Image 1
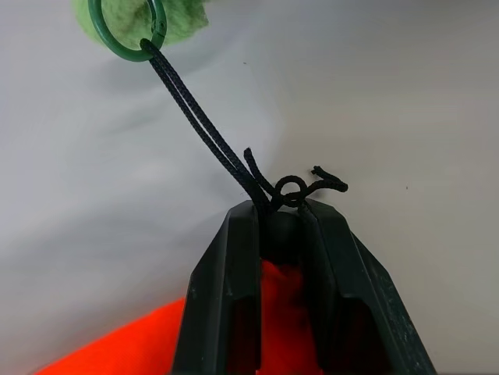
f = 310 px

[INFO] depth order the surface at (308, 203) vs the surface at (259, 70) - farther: surface at (259, 70)
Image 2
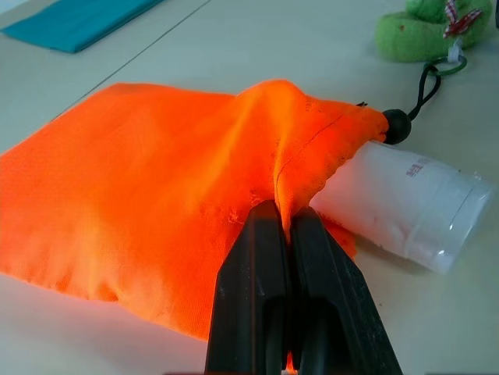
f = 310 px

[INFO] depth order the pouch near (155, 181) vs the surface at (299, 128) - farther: pouch near (155, 181)
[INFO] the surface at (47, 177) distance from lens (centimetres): 14.0
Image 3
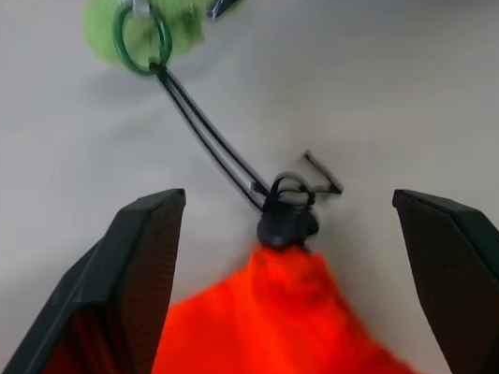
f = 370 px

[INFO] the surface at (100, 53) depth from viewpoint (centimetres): 14.6
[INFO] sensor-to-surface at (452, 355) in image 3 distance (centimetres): 7.5
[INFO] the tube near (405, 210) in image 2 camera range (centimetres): 10.8
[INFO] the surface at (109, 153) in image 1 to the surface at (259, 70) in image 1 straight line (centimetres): 7.4
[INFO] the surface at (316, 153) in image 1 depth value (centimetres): 11.2
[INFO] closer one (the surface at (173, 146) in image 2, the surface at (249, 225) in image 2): surface at (249, 225) in image 2
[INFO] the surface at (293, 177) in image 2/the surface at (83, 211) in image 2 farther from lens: surface at (83, 211) in image 2
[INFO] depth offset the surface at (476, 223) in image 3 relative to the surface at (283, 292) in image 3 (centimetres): -3.8
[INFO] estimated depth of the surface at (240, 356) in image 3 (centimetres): 10.9
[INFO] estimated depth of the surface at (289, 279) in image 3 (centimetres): 11.1
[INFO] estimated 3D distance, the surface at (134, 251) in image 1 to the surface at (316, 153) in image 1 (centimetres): 7.4
